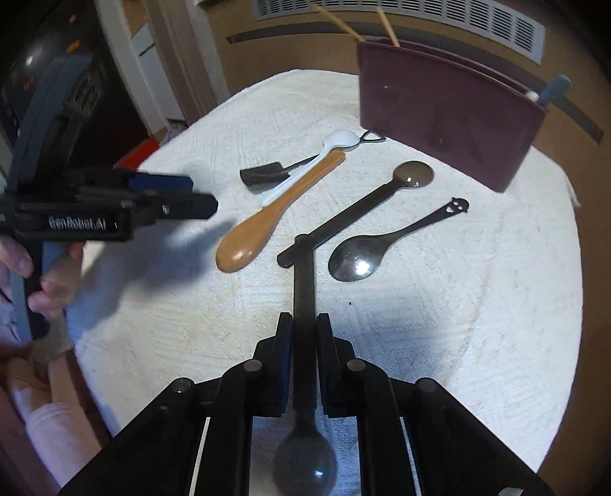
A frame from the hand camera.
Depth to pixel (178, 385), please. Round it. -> Around 6 cm.
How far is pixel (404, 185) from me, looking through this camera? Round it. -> About 17 cm.
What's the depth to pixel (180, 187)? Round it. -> Its depth is about 18 cm.
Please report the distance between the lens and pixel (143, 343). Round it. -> Depth: 13 cm.
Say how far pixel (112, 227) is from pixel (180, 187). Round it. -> It's about 11 cm.
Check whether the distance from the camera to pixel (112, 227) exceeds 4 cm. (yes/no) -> yes
